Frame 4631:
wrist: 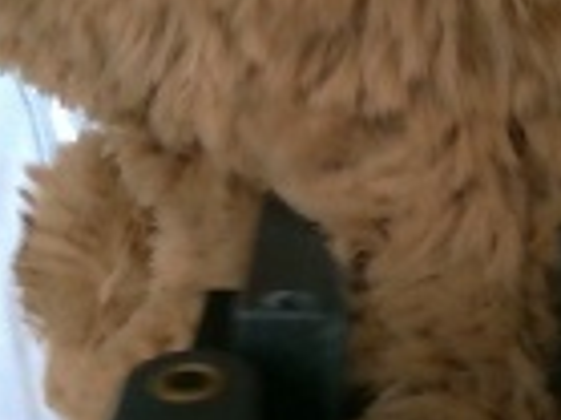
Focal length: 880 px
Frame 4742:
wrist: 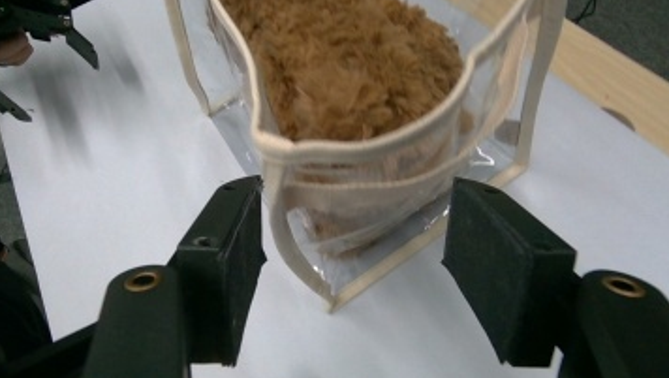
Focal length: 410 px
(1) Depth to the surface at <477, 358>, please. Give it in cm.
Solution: 29.0 centimetres
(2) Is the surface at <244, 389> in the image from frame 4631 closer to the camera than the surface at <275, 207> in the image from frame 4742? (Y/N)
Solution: Y
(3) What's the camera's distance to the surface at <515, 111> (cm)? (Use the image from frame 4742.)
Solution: 37.9 centimetres
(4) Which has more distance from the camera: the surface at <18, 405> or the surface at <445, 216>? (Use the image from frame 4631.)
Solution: The surface at <18, 405>
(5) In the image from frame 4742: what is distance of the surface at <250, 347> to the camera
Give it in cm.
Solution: 31.3 centimetres
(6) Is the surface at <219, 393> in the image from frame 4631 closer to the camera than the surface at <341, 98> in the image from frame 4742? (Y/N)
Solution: Y
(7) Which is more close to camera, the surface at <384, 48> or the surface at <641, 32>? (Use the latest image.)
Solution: The surface at <384, 48>
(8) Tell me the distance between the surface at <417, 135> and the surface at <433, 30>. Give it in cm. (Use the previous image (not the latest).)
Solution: 1.1 centimetres
